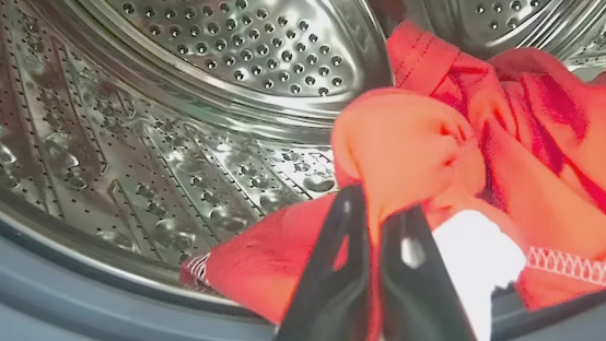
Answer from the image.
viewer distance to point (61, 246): 24.4 cm
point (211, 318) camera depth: 23.9 cm
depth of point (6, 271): 22.0 cm
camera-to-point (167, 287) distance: 24.8 cm
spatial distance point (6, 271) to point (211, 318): 8.1 cm
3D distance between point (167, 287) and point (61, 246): 4.8 cm
